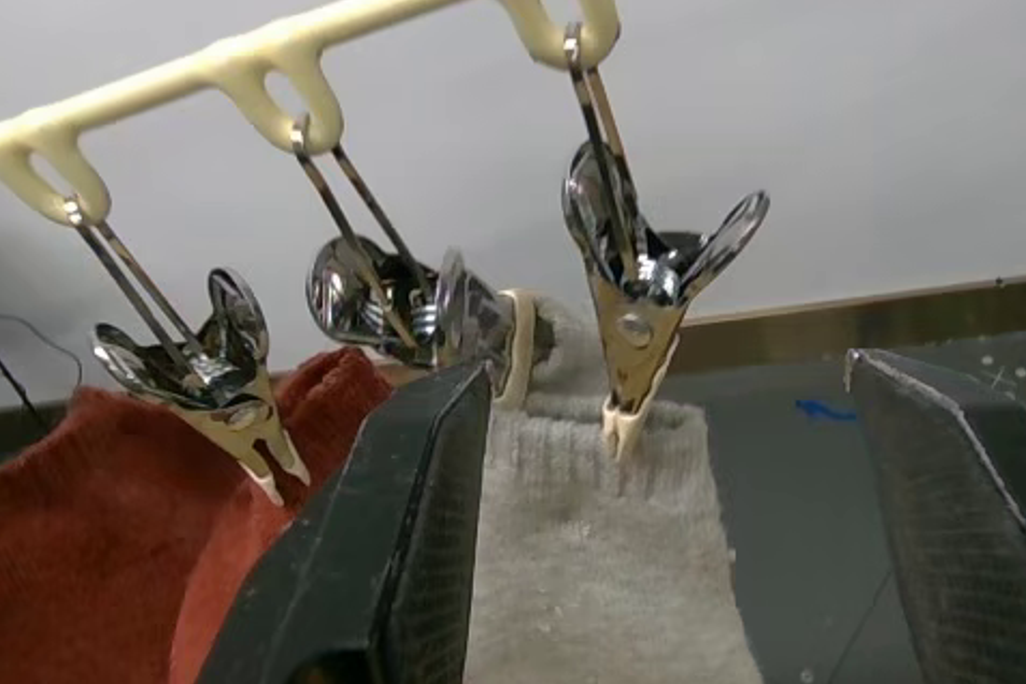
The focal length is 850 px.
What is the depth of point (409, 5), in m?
0.149
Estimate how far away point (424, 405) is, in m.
0.084
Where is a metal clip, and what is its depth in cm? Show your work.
Position in the image: (207, 377)
Opposite edges: (144, 398), (237, 276)
Span in pixels = √((237 − 144)² + (398 − 276)²) = 153 px
Real span ≈ 2.9 cm
Distance from the camera = focal length × real span ÷ span in pixels = 850 × 2.9 ÷ 153 = 16.1 cm
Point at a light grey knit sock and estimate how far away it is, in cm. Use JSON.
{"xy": [637, 639], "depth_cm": 19.7}
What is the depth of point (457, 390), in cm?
8.7
